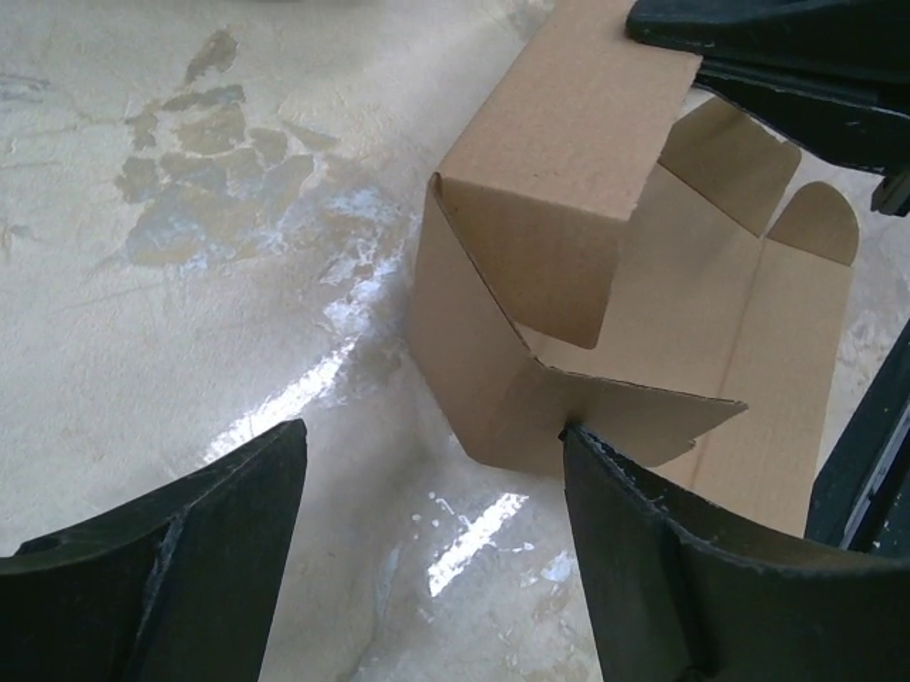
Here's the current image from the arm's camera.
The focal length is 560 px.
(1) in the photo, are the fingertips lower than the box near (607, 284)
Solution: yes
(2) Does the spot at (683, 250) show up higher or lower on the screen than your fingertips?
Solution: higher
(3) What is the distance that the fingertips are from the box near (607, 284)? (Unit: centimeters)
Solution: 6.0
